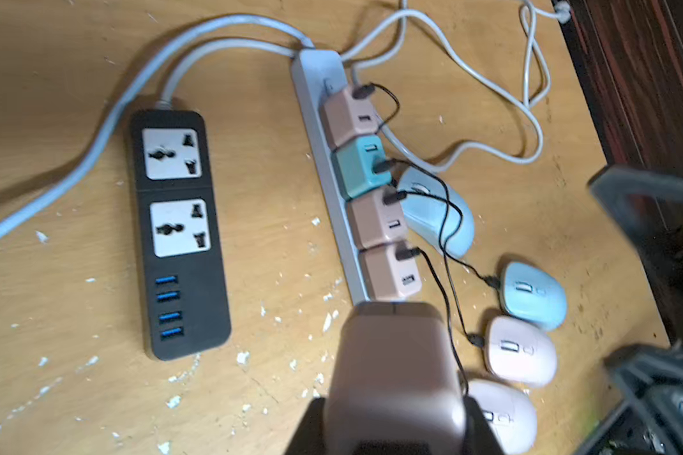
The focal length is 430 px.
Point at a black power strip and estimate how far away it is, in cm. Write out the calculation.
Location: (172, 170)
Edge pixels: (168, 110), (191, 353)
Apparent size = sqrt((191 - 168)^2 + (353 - 110)^2) = 244 px
Physical size: about 15.8 cm
Distance = focal length * physical size / apparent size = 430 * 15.8 / 244 = 27.8 cm
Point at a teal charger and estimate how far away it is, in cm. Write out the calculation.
Location: (363, 154)
Edge pixels: (336, 173), (383, 161)
Apparent size = sqrt((383 - 336)^2 + (173 - 161)^2) = 49 px
Physical size: about 4.2 cm
Distance = focal length * physical size / apparent size = 430 * 4.2 / 49 = 36.9 cm
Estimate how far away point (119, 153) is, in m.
0.310
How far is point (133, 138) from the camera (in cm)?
29.3
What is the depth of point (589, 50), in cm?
76.7
